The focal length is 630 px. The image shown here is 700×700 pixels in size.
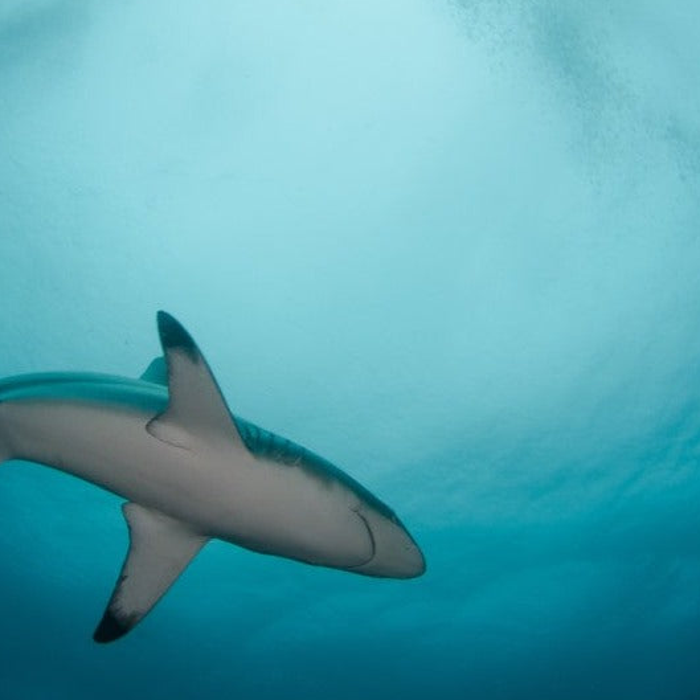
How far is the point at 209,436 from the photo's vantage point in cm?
278

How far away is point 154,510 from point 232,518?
496 millimetres

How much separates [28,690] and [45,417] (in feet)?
121

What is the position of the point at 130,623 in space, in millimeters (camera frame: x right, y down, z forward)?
(-1170, 1456, 3364)

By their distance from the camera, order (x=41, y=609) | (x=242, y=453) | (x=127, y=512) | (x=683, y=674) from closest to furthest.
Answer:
(x=242, y=453)
(x=127, y=512)
(x=41, y=609)
(x=683, y=674)

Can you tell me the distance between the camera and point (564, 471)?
57.6 feet

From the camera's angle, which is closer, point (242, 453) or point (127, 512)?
point (242, 453)

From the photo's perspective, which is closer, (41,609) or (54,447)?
(54,447)

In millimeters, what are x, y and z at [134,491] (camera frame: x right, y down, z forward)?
(-1086, 713, 3155)

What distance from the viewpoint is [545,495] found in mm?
18481

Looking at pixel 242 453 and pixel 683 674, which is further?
pixel 683 674

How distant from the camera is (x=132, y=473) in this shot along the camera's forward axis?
303 cm

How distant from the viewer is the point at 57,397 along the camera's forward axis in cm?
280

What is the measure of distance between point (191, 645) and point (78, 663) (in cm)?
661

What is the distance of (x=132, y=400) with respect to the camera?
9.49 feet

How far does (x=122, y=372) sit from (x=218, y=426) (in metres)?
13.2

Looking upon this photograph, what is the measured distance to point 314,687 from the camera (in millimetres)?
29745

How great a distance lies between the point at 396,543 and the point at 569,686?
3392cm

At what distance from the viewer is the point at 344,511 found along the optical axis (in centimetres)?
275

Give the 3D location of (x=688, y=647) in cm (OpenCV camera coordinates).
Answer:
(1511, 1331, 2916)

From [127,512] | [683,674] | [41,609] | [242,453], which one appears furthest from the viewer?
[683,674]

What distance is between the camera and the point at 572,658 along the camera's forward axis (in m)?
28.6

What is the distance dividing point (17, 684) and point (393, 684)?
18.9m
